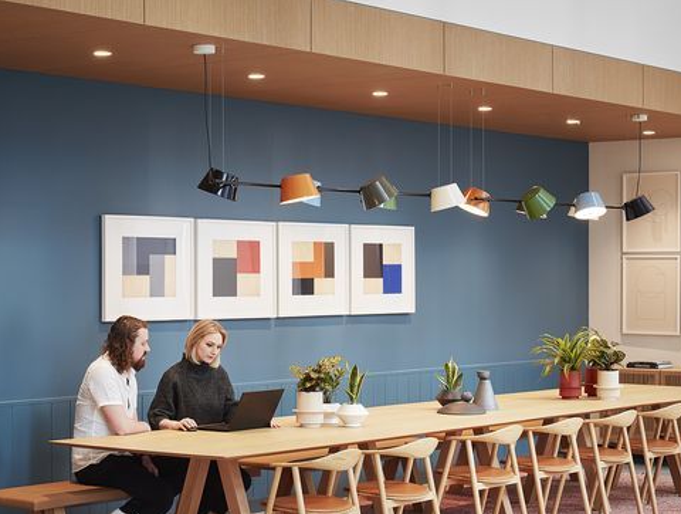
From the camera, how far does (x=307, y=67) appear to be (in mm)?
8215

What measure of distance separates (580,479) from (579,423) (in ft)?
1.44

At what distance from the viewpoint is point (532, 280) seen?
12.3m

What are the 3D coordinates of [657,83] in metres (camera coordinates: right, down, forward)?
(2.36, -1.29, 10.48)

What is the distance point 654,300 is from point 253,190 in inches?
178

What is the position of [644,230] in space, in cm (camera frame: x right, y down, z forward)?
(274, -24, 1264)

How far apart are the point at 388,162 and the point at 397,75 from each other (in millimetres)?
2283

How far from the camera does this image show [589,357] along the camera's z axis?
986 cm

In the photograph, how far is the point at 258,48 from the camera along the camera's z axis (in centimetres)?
753

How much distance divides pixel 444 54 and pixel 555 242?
445cm

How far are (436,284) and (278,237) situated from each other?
1928 mm

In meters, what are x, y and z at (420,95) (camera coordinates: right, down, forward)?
(0.54, -1.08, 9.49)

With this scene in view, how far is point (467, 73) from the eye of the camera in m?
8.68

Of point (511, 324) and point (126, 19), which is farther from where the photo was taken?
point (511, 324)

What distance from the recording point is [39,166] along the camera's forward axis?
839 cm

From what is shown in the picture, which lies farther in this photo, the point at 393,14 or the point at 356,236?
the point at 356,236

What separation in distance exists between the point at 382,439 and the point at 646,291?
573cm

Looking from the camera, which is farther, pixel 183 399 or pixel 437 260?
pixel 437 260

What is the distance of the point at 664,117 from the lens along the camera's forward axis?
10879 millimetres

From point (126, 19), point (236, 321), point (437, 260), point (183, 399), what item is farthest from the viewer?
point (437, 260)

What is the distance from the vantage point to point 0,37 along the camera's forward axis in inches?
281

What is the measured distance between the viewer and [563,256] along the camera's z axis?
12721 millimetres

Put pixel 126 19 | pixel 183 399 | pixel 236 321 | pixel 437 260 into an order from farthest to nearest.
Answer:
pixel 437 260 → pixel 236 321 → pixel 183 399 → pixel 126 19
